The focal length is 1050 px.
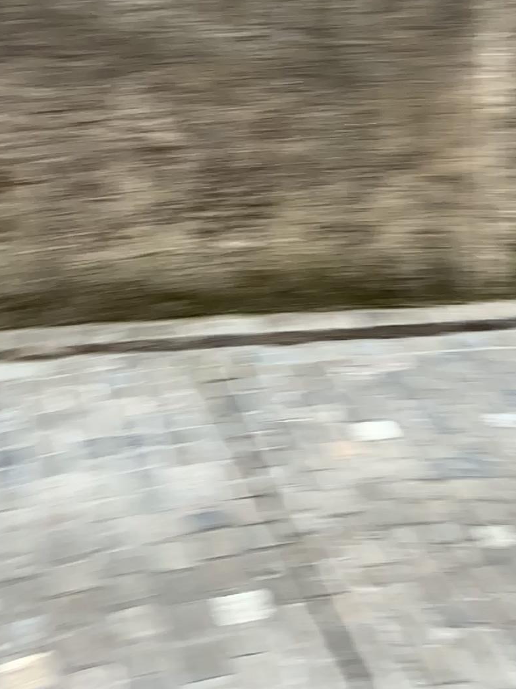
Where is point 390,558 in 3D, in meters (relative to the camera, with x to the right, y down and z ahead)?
(0.29, 0.46, 2.29)

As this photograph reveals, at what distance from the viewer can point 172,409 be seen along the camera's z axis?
2925mm

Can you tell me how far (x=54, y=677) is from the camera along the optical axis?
1.99 m

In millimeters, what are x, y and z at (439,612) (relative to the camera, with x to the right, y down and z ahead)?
(363, 531, 2124)

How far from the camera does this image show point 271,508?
2.48m

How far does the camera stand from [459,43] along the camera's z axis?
3.29 meters

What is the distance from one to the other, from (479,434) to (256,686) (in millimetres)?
1085

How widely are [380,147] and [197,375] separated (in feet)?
3.12

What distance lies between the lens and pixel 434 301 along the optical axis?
3.57 m

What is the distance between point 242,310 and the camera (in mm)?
3494

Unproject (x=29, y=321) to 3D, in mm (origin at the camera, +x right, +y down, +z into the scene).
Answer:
(-718, -78, 3401)

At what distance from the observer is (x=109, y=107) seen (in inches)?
126

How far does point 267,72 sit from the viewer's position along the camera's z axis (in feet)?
10.6

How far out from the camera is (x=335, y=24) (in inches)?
127
